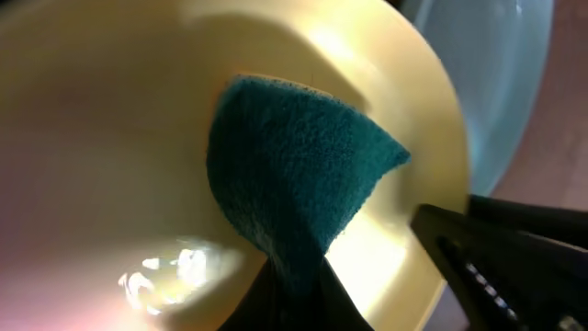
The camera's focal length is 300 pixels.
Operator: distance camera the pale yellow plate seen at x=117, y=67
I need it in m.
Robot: 0.076 m.
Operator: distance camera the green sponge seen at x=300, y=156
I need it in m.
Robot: 0.080 m.
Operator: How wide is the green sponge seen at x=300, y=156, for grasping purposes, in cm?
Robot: 4.9 cm.
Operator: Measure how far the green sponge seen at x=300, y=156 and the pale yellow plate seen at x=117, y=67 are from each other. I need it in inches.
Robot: 2.1 in.
